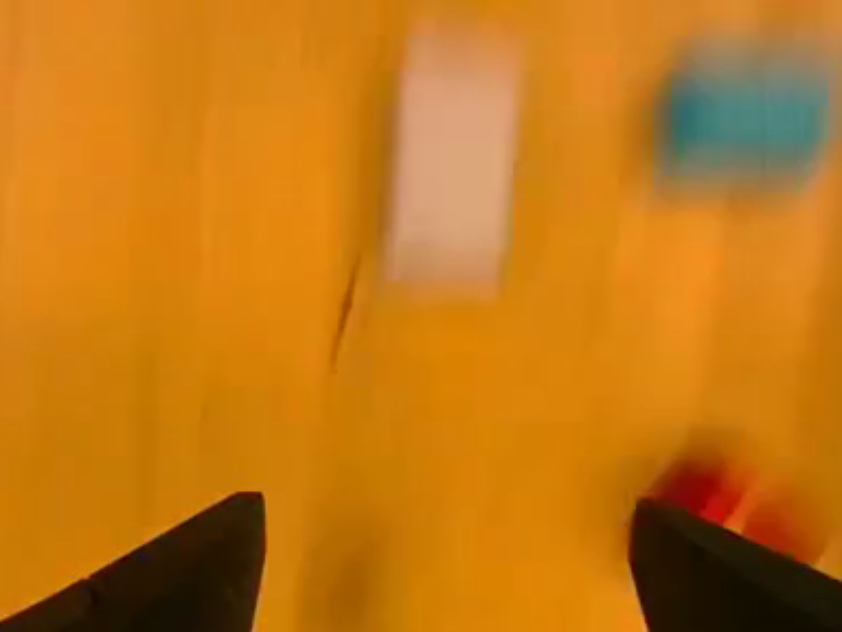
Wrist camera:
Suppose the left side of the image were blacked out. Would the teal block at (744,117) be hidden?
no

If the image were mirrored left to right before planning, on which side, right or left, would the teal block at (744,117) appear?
left

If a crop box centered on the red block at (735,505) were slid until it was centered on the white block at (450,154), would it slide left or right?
left

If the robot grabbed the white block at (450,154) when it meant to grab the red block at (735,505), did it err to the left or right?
left

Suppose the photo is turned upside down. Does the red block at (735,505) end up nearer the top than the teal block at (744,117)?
yes

